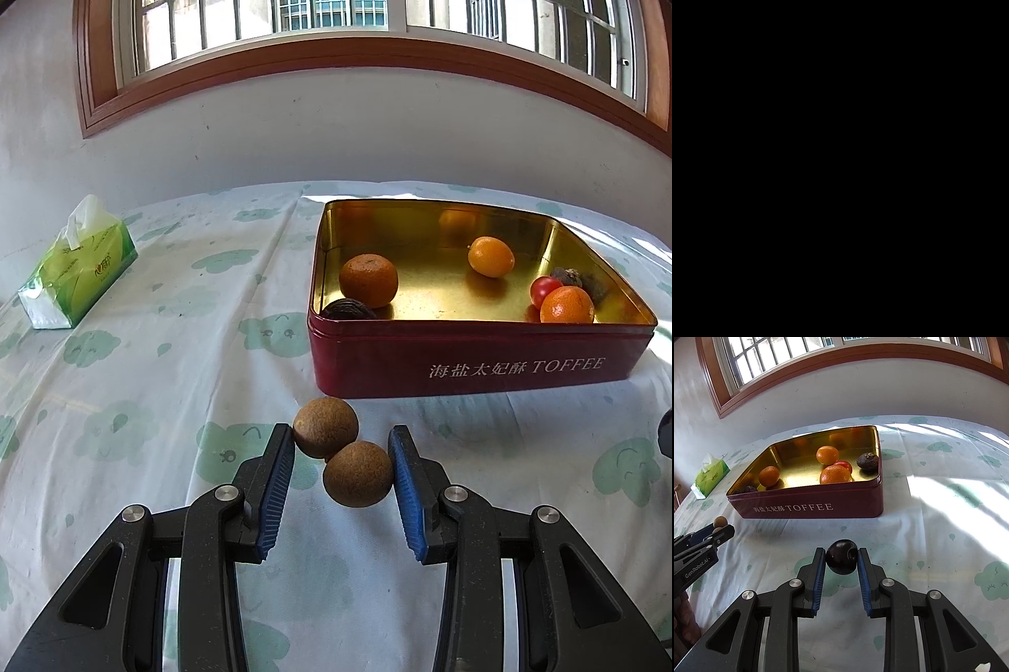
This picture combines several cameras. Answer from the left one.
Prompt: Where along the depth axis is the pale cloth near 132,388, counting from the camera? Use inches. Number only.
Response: 6.9

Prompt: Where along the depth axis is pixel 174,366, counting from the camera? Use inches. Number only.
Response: 7.4

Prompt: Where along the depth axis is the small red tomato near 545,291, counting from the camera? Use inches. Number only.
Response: 7.8

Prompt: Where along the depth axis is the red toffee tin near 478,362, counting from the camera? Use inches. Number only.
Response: 5.8

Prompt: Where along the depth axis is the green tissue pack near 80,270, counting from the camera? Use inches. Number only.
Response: 9.3

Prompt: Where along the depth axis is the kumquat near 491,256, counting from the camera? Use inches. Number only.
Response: 9.2

